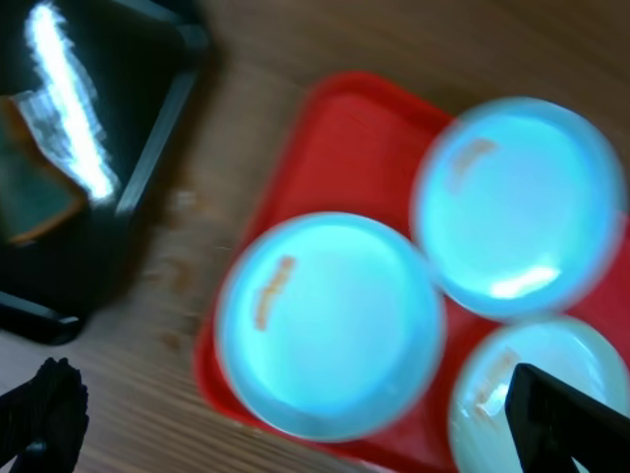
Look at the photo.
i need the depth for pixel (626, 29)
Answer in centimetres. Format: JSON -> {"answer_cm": 41.9}
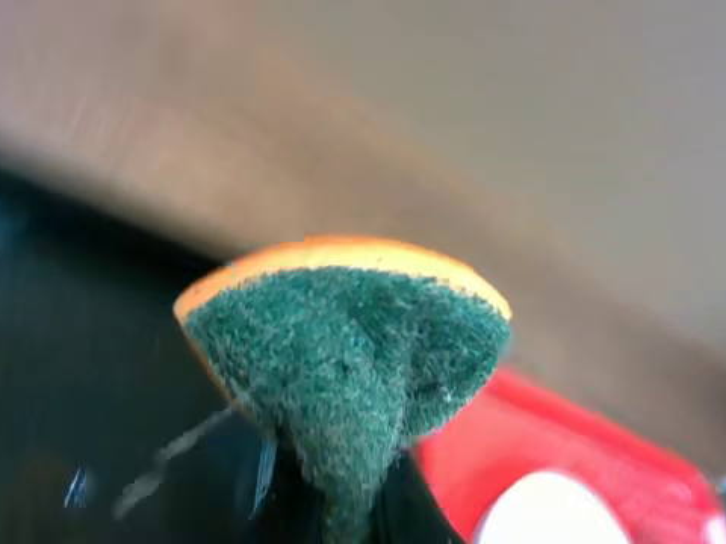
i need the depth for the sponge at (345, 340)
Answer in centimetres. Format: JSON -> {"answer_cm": 7.7}
